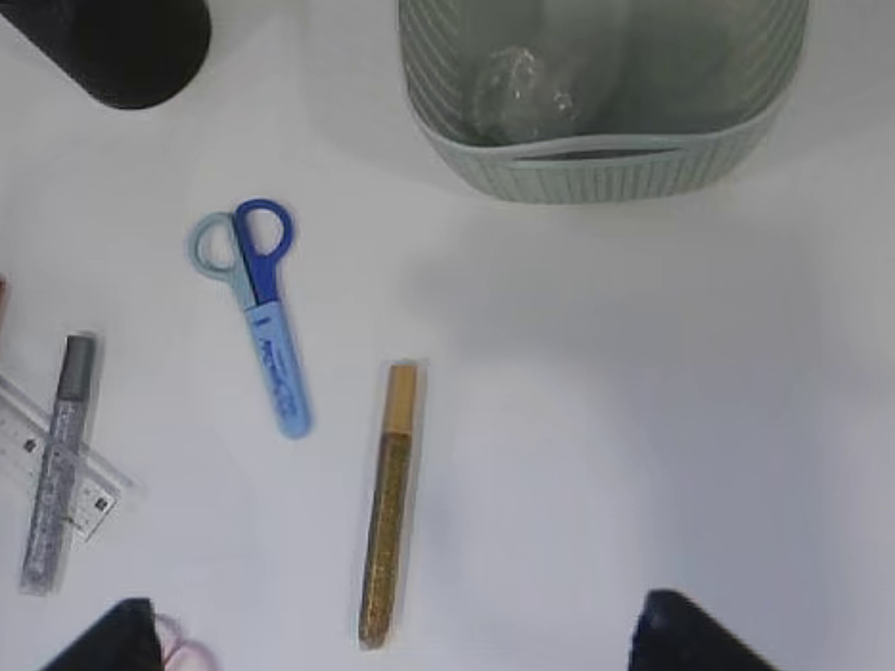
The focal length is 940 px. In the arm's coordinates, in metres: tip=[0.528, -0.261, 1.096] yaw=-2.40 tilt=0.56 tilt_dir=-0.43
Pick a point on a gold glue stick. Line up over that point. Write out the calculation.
Gold glue stick: at (380, 589)
Spot straight below the gripper: (539, 536)
Error right in the picture: about -0.071 m
Error up in the picture: about -0.023 m
Picture right, in the arm's axes = (cos(yaw), sin(yaw)) = (cos(-2.40), sin(-2.40)) = (-0.737, -0.675)
Picture up, in the arm's axes = (-sin(yaw), cos(yaw)) = (0.675, -0.737)
Move = error right * picture right + error up * picture up = -0.071 * (-0.737, -0.675) + (-0.023) * (0.675, -0.737) = (0.037, 0.065) m
New position = tip + move = (0.528, -0.261) + (0.037, 0.065) = (0.565, -0.196) m
Distance to move = sqrt(0.037^2 + 0.065^2) = 0.075 m
Already lined up (within 0.02 m)? 0.075 >= 0.02, so no
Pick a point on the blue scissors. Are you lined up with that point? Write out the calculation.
Blue scissors: at (252, 278)
Spot straight below the gripper: (539, 536)
Error right in the picture: about -0.142 m
Error up in the picture: about 0.128 m
Picture right, in the arm's axes = (cos(yaw), sin(yaw)) = (cos(-2.40), sin(-2.40)) = (-0.737, -0.675)
Picture up, in the arm's axes = (-sin(yaw), cos(yaw)) = (0.675, -0.737)
Move = error right * picture right + error up * picture up = -0.142 * (-0.737, -0.675) + 0.128 * (0.675, -0.737) = (0.191, 0.002) m
New position = tip + move = (0.528, -0.261) + (0.191, 0.002) = (0.719, -0.259) m
Distance to move = sqrt(0.191^2 + 0.002^2) = 0.191 m
Lined up (within 0.02 m)? 0.191 >= 0.02, so no
